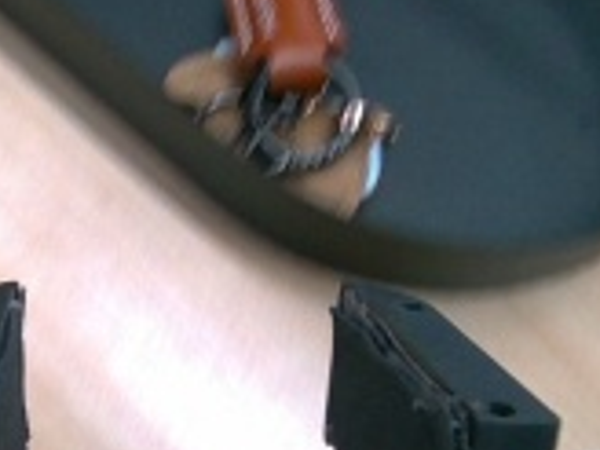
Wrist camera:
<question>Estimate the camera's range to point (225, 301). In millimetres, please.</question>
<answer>It's about 186 mm away.</answer>
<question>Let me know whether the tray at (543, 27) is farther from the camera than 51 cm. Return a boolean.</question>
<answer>False</answer>
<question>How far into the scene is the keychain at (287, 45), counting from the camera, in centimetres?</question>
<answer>It's about 21 cm away.</answer>
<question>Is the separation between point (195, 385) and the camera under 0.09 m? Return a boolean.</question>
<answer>False</answer>
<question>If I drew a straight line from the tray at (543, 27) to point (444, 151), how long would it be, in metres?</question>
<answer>It's about 0.05 m.</answer>
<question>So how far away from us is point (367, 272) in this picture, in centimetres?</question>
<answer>It's 19 cm away.</answer>
